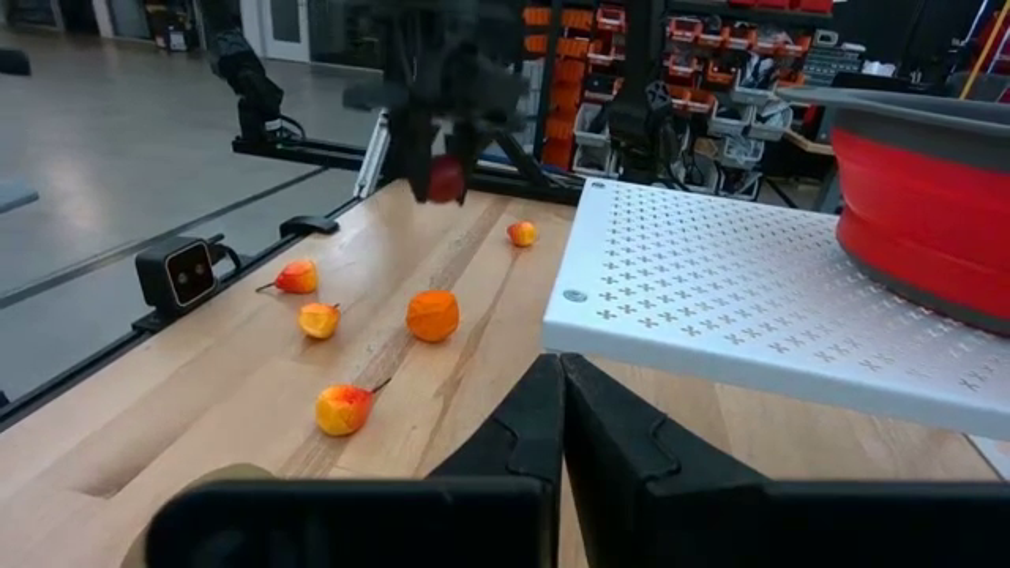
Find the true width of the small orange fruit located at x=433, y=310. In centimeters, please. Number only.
4.0

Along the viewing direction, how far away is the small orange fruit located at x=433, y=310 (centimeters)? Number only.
39.4

